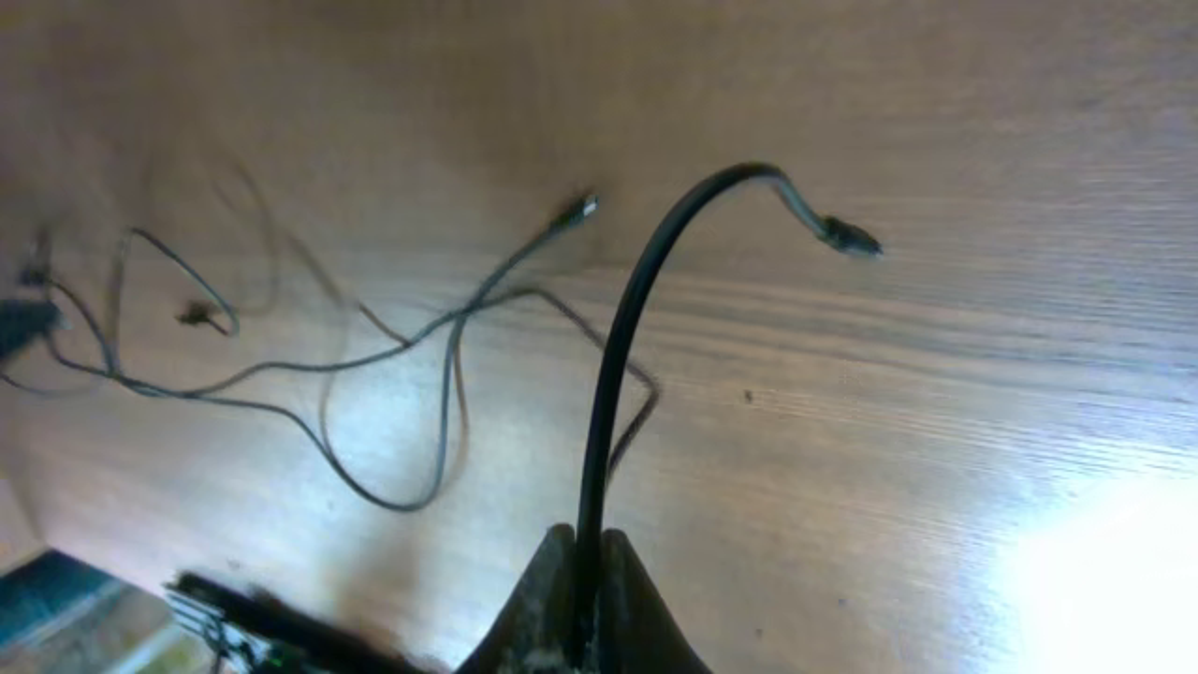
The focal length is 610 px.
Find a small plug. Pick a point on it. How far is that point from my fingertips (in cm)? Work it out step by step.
Where the fingertips would meet: pixel (592, 558), depth ≈ 9.5 cm
Small plug: pixel (847, 236), depth ≈ 23.7 cm
Forward = object depth - fingertip depth = 23.7 - 9.5 = 14.2 cm
Right of the fingertips ≈ 10.0 cm
Down from the fingertips ≈ -7.3 cm
Straight-line distance = sqrt(forward^2 + right^2 + down^2) = sqrt(14.2^2 + 10.0^2 + (-7.3)^2) = 18.8 cm
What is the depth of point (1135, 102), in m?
0.187
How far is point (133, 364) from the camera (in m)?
0.533
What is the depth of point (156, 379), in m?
0.525
